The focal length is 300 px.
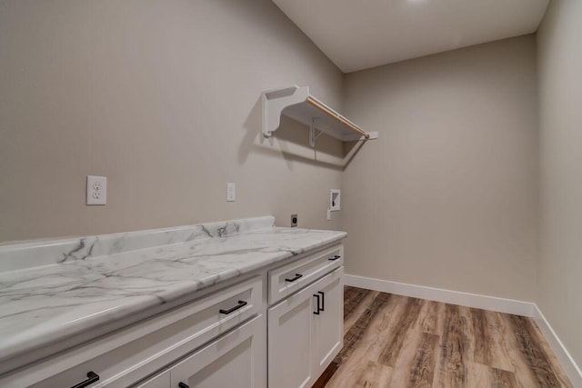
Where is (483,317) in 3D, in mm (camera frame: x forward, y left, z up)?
(2537, -1653, -1063)

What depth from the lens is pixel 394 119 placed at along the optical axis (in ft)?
10.3

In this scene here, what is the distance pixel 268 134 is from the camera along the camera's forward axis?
2047 mm

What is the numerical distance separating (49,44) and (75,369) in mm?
1054

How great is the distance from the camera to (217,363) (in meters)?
0.92

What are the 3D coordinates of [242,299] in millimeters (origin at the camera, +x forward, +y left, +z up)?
(1035, 171, -370)

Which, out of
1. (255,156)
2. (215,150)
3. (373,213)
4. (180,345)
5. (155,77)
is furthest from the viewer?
(373,213)

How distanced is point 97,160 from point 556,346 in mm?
2835

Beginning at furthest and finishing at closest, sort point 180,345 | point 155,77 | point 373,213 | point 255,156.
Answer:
point 373,213
point 255,156
point 155,77
point 180,345

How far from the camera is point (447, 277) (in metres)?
2.89

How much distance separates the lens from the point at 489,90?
107 inches

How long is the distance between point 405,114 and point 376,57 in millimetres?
659

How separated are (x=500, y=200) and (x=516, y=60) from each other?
1.25m

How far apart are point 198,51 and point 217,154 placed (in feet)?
1.81

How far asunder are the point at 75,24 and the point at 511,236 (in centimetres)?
332

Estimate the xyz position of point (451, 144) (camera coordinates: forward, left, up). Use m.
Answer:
(2.87, -1.56, 0.49)

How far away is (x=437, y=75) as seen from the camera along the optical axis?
9.64 feet

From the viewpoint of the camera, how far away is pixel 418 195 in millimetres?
3025

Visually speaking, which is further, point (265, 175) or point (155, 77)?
point (265, 175)

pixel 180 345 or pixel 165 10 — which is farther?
pixel 165 10

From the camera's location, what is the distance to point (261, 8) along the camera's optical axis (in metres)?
2.06

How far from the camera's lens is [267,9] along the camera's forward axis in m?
2.13

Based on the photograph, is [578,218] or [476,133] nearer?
[578,218]
